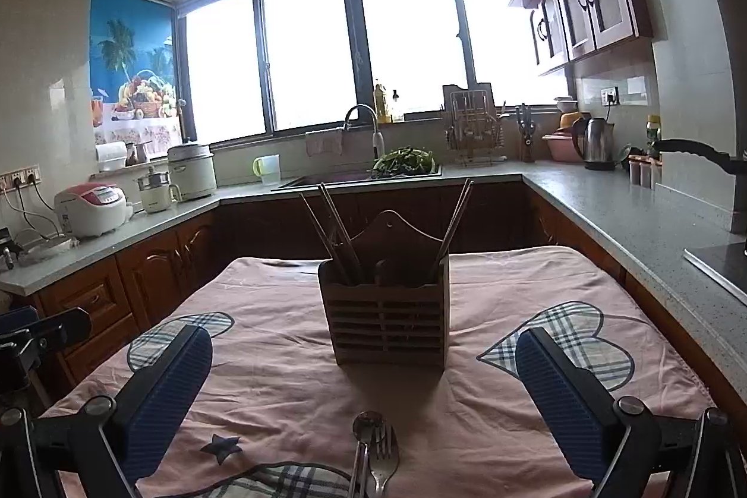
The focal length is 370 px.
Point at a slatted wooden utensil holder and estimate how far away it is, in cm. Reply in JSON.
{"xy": [394, 319], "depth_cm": 41.7}
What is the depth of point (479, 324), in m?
0.50
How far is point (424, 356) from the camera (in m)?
0.42
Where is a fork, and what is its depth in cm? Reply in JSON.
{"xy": [384, 453], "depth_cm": 29.4}
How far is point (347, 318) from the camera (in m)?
0.43
